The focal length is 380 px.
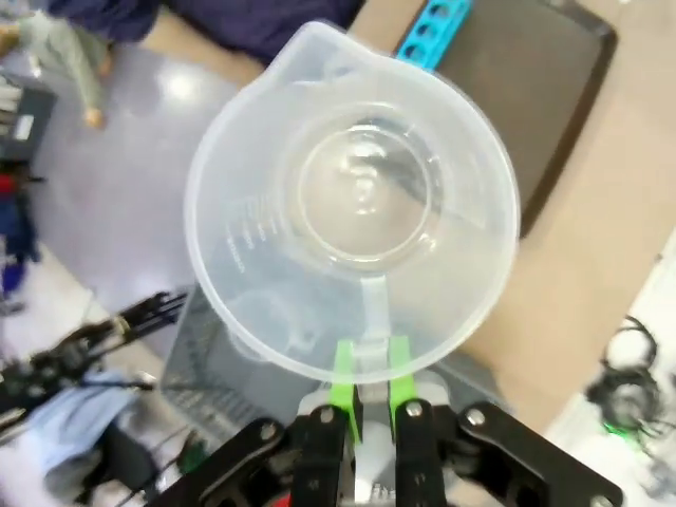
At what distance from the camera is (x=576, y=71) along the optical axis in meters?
0.44

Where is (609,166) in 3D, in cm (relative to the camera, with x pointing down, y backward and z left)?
(-13.7, -45.4, -39.4)

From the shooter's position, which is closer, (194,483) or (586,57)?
(194,483)

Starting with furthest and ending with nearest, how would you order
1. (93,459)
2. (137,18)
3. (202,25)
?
(93,459)
(202,25)
(137,18)

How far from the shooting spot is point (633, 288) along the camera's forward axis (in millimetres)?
466

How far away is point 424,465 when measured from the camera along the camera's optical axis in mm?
79

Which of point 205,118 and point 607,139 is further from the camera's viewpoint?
point 205,118

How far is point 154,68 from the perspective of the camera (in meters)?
1.65

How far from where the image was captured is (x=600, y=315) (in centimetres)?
48.5

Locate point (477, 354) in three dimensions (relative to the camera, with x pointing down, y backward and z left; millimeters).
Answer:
(142, -540, -206)

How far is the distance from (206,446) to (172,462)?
230 millimetres

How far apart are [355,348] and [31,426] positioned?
1.97 meters

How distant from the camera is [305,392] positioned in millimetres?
612

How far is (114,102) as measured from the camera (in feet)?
5.69

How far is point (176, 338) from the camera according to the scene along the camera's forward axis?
52.7 cm

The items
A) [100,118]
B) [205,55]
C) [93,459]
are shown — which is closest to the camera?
[205,55]

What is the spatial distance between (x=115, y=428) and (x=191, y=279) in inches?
32.42

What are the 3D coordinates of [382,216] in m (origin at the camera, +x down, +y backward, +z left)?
(-0.021, -0.187, -0.021)

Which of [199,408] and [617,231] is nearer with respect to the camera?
[617,231]

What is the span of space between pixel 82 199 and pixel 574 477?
7.960 ft

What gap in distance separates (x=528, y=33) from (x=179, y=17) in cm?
53.5

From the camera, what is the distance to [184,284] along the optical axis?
5.720 feet

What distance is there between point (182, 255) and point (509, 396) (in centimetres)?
158.5
